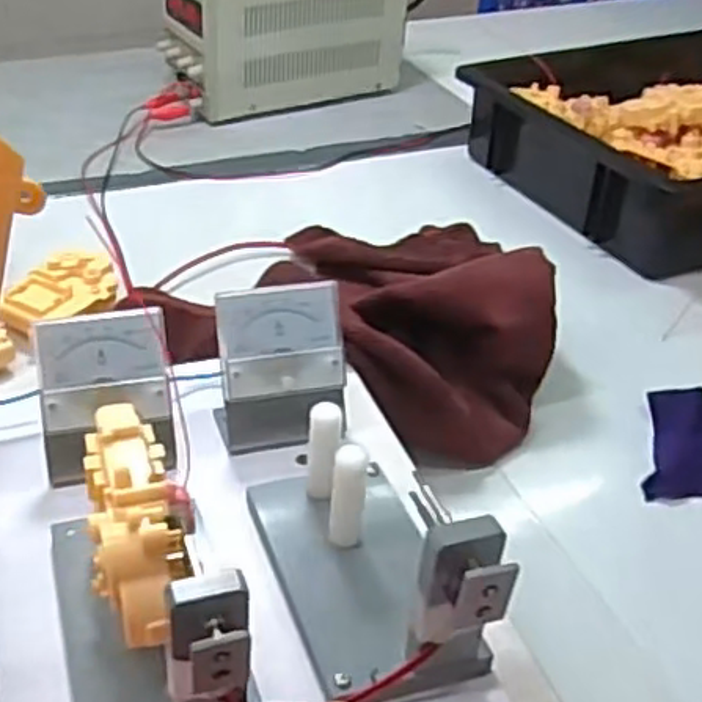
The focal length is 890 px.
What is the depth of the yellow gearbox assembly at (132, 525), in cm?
34.4
